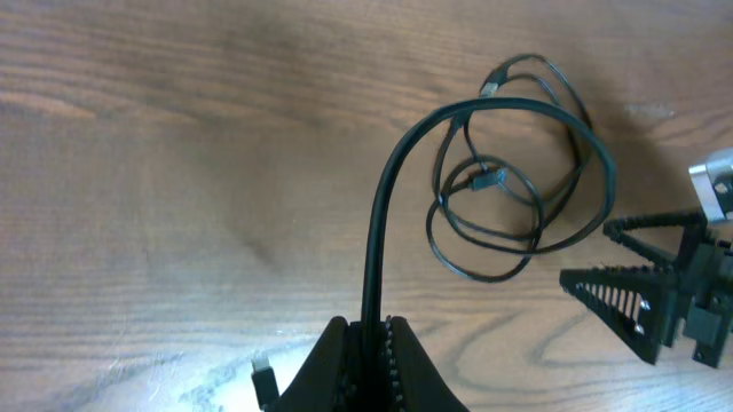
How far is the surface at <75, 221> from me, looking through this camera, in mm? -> The surface at <75, 221> sits about 268 mm away.
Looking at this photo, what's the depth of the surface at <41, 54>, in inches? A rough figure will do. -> That's 11 in.
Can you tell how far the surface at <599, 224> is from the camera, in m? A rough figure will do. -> Looks like 0.40 m.
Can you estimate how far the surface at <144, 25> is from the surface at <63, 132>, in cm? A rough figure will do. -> Straight line: 11 cm.
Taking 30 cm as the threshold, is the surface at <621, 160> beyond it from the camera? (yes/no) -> Yes.
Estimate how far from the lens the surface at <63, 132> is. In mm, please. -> Maybe 273 mm.
